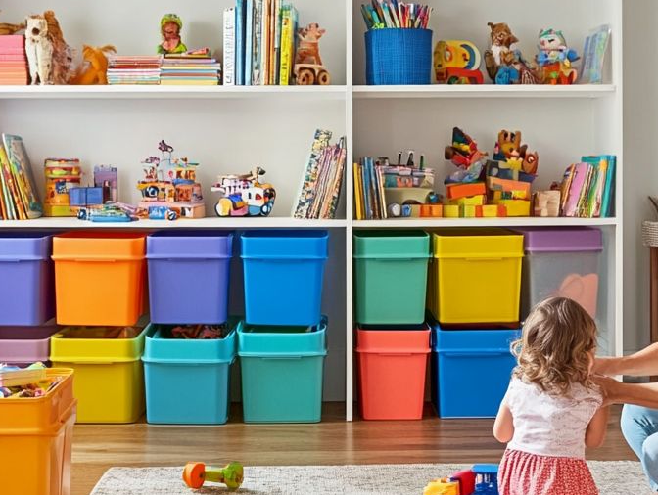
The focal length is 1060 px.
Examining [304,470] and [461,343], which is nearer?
[304,470]

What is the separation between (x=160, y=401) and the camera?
3.49 metres

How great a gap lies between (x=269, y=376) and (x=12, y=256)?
3.05 feet

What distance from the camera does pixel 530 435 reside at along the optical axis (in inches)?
87.7

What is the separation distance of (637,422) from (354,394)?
4.52ft

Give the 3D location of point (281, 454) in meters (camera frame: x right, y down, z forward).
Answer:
(-0.14, 0.60, 3.11)

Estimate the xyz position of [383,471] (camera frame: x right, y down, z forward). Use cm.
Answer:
(15, 61, 293)

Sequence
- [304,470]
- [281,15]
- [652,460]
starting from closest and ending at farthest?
[652,460], [304,470], [281,15]

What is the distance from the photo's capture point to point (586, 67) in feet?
12.4

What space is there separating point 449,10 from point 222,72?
2.92 feet

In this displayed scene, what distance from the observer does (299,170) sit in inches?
153

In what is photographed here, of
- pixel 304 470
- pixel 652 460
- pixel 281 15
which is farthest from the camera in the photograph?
pixel 281 15

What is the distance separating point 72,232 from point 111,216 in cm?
23

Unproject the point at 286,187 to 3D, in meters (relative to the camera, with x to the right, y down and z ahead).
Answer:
(-0.16, -0.22, 3.90)

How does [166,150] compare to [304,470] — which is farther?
[166,150]

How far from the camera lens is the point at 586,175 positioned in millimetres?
3635

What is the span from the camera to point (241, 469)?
2.74 m

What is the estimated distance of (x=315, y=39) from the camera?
3640 millimetres

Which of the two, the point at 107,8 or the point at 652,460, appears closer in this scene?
the point at 652,460

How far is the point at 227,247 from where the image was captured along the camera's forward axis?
138 inches

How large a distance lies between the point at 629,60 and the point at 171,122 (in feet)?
5.57

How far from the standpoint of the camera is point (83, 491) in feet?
8.98

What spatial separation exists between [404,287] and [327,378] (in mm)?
583
